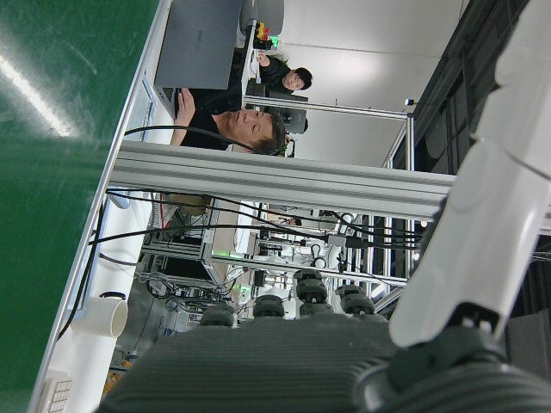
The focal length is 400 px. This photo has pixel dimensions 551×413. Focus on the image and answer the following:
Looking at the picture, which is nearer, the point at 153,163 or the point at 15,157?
the point at 15,157

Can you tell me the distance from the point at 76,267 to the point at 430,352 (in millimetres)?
346

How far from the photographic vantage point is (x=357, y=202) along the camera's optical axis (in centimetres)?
54.3

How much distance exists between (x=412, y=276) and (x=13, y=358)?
30.4 cm

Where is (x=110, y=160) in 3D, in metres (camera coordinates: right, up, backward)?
(-0.163, 0.048, -0.391)

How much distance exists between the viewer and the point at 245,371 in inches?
3.15

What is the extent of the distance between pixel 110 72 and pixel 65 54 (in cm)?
7.5

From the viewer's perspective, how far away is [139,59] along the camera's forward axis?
43.0cm

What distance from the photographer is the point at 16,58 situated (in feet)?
0.812

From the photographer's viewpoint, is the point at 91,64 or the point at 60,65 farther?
the point at 91,64

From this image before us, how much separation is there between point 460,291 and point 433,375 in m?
0.015

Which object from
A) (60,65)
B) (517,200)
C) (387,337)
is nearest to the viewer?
(517,200)

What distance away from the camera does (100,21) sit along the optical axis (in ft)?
1.117

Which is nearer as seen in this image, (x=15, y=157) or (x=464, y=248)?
(x=464, y=248)

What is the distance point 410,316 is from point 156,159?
0.517 m

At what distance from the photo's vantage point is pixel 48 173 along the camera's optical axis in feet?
0.964

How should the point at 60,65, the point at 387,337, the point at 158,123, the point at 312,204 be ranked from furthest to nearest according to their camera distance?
the point at 158,123
the point at 312,204
the point at 60,65
the point at 387,337

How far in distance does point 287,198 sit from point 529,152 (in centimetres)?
46.9

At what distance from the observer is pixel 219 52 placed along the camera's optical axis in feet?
3.799

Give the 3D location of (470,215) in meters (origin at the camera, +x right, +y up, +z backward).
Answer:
(0.034, -0.001, -0.071)

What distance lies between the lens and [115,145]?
398mm

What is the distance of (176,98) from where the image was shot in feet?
4.412

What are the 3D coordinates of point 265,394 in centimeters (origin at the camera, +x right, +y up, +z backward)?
(-0.2, -3.4, -7.4)
